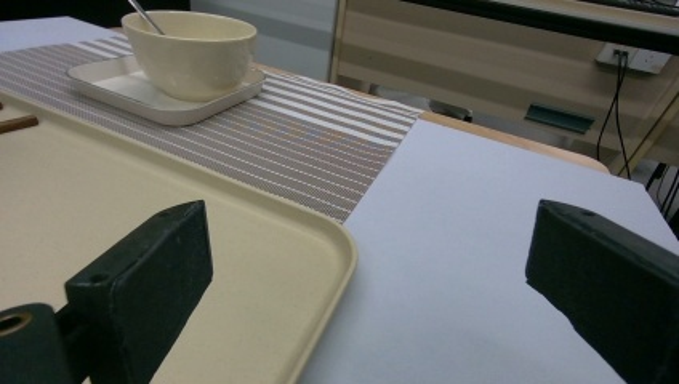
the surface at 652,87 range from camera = 110.1 cm
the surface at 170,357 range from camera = 13.9 cm
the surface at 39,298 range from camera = 15.3 cm
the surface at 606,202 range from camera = 30.0 cm
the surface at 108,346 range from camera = 5.7 cm
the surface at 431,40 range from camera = 129.2 cm
